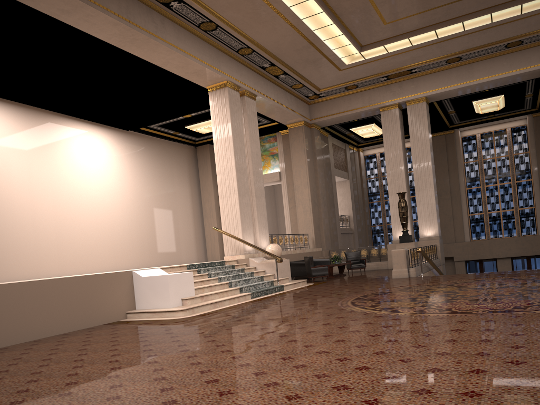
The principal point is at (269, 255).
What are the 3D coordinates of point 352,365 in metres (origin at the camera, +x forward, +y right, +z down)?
(3.97, 0.70, 0.93)

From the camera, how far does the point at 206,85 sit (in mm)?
14164

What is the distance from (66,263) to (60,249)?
490mm

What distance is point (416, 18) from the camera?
13.5 meters

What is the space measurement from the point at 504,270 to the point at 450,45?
1171cm

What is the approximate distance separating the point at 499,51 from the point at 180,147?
13.1m

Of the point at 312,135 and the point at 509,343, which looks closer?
the point at 509,343

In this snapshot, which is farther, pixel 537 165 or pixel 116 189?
pixel 537 165

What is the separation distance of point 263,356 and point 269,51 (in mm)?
12281

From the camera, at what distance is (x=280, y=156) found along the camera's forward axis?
20484 millimetres

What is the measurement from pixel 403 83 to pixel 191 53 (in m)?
9.05

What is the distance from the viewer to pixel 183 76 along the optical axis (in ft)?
43.7

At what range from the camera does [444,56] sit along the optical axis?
1616 centimetres

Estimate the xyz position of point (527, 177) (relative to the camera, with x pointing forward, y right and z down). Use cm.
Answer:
(2249, 1245, -377)

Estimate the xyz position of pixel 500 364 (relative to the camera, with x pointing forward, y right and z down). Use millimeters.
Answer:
(3559, 1767, 830)

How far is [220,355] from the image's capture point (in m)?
4.93

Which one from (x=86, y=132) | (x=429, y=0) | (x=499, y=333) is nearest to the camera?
(x=499, y=333)

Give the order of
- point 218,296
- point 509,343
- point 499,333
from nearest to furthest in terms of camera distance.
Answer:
point 509,343 < point 499,333 < point 218,296

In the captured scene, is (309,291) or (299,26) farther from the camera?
(299,26)

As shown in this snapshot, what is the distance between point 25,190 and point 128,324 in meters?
7.98

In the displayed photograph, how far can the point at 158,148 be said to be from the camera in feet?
64.2

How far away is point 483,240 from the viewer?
22.6m

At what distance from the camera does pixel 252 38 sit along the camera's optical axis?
44.3 feet
